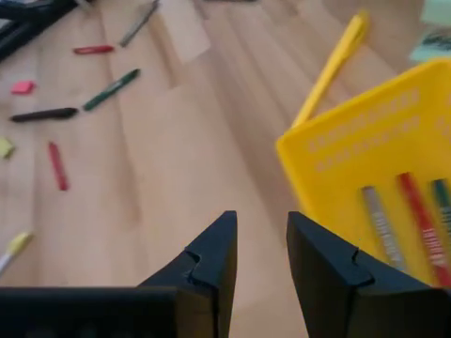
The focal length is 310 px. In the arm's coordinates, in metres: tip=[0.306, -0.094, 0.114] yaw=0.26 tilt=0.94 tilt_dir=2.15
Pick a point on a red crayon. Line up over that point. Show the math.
Red crayon: at (436, 253)
Going straight down, the gripper lands at: (321, 278)
Offset right in the picture: about 0.068 m
Offset up in the picture: about 0.009 m
Picture right, in the arm's axes = (cos(yaw), sin(yaw)) = (cos(0.26), sin(0.26)) = (0.966, 0.257)
Picture up, in the arm's axes = (-sin(yaw), cos(yaw)) = (-0.257, 0.966)
Move = offset right * picture right + offset up * picture up = 0.068 * (0.966, 0.257) + 0.009 * (-0.257, 0.966) = (0.063, 0.026) m
Goal = tip + move = (0.306, -0.094) + (0.063, 0.026) = (0.369, -0.068) m
Distance to move = sqrt(0.063^2 + 0.026^2) = 0.068 m
Lined up before the move (within 0.02 m)? 0.068 >= 0.02, so no
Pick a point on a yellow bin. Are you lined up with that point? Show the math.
Yellow bin: at (431, 126)
Going straight down, the gripper lands at: (321, 278)
Offset right in the picture: about 0.085 m
Offset up in the picture: about 0.086 m
Picture right, in the arm's axes = (cos(yaw), sin(yaw)) = (cos(0.26), sin(0.26)) = (0.966, 0.257)
Picture up, in the arm's axes = (-sin(yaw), cos(yaw)) = (-0.257, 0.966)
Move = offset right * picture right + offset up * picture up = 0.085 * (0.966, 0.257) + 0.086 * (-0.257, 0.966) = (0.060, 0.105) m
Goal = tip + move = (0.306, -0.094) + (0.060, 0.105) = (0.366, 0.011) m
Distance to move = sqrt(0.060^2 + 0.105^2) = 0.121 m
Lined up (within 0.02 m)? 0.121 >= 0.02, so no
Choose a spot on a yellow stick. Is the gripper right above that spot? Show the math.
Yellow stick: at (356, 29)
Going straight down, the gripper lands at: (321, 278)
Offset right in the picture: about 0.059 m
Offset up in the picture: about 0.204 m
Picture right, in the arm's axes = (cos(yaw), sin(yaw)) = (cos(0.26), sin(0.26)) = (0.966, 0.257)
Picture up, in the arm's axes = (-sin(yaw), cos(yaw)) = (-0.257, 0.966)
Move = offset right * picture right + offset up * picture up = 0.059 * (0.966, 0.257) + 0.204 * (-0.257, 0.966) = (0.005, 0.212) m
Goal = tip + move = (0.306, -0.094) + (0.005, 0.212) = (0.311, 0.118) m
Distance to move = sqrt(0.005^2 + 0.212^2) = 0.212 m
Lined up (within 0.02 m)? 0.212 >= 0.02, so no
